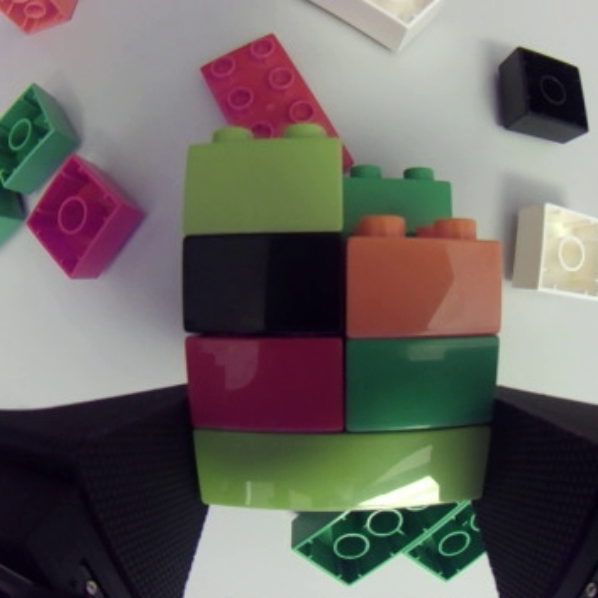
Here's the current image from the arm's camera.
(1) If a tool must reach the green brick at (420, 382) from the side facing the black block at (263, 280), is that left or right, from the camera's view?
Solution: left
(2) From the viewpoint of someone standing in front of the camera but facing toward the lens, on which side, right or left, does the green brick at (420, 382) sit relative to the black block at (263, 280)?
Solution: left
